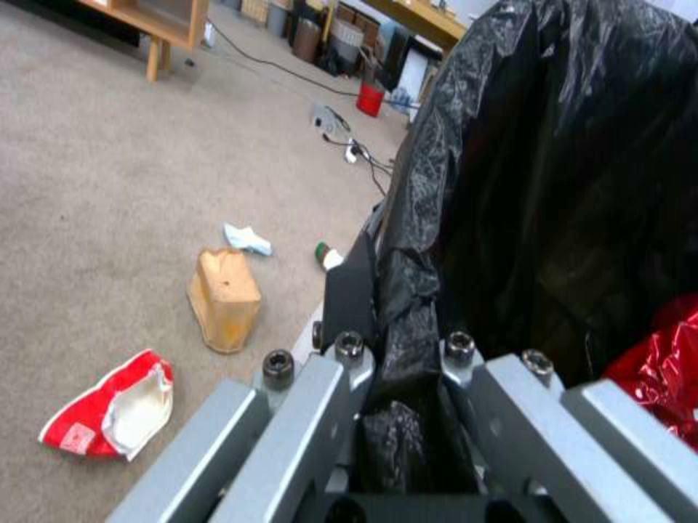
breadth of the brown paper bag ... 129 millimeters.
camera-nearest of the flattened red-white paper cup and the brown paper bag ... The flattened red-white paper cup.
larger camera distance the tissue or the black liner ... The tissue.
